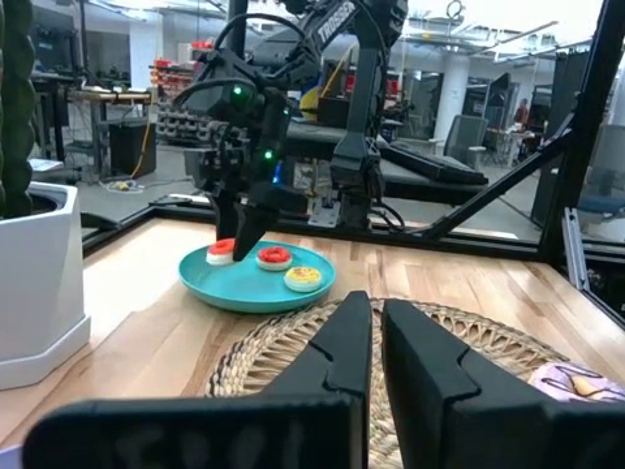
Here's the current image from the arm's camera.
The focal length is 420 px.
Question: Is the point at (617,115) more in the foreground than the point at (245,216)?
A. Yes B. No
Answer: B

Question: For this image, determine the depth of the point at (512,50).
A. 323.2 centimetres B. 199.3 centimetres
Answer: A

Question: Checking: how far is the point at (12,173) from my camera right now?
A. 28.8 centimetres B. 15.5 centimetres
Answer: A

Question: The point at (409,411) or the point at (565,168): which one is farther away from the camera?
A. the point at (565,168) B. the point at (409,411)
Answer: A

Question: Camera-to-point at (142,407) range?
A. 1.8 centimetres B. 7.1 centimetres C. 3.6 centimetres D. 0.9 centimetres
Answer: C

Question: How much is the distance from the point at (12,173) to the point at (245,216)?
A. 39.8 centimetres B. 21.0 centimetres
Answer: B

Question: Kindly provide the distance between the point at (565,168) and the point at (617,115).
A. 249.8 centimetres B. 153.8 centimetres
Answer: A

